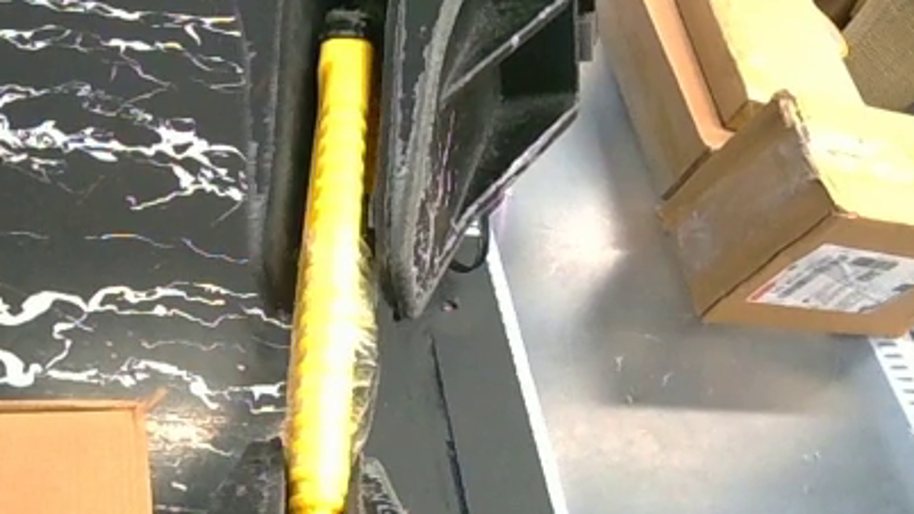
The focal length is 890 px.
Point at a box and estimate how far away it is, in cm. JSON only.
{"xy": [842, 219], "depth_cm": 56.5}
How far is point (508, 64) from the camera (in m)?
0.19
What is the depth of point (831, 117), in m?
0.62
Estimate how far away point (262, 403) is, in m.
0.52
